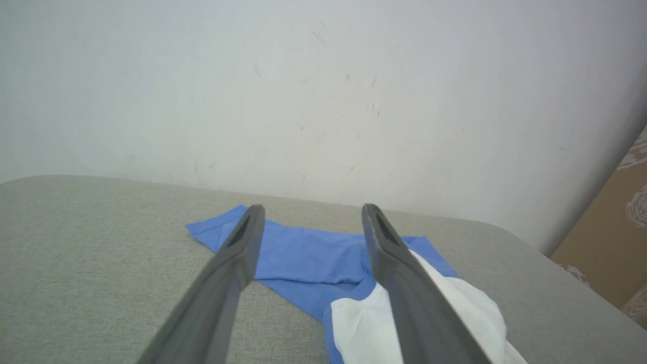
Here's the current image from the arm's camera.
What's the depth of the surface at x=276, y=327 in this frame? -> 23.3 centimeters
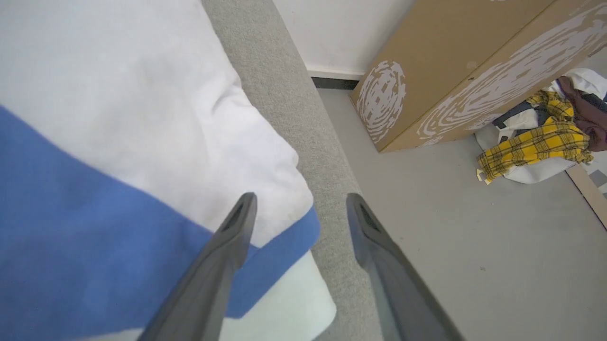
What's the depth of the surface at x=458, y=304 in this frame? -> 63.3 centimeters
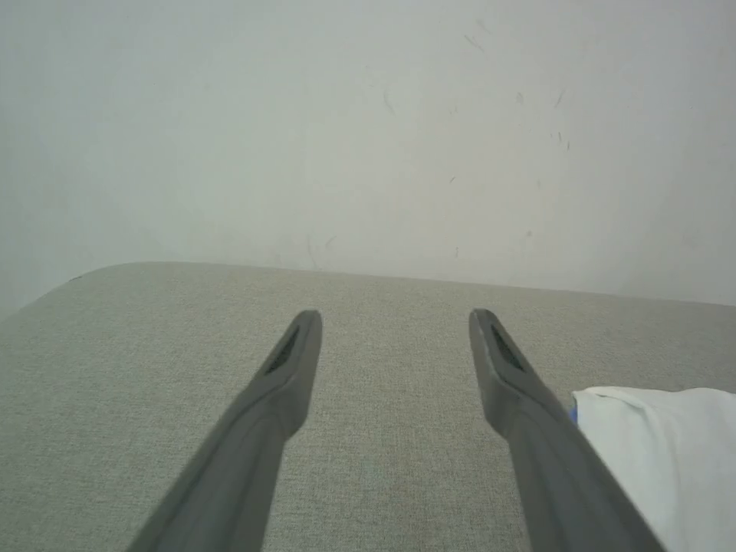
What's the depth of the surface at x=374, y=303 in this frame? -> 44.1 centimeters
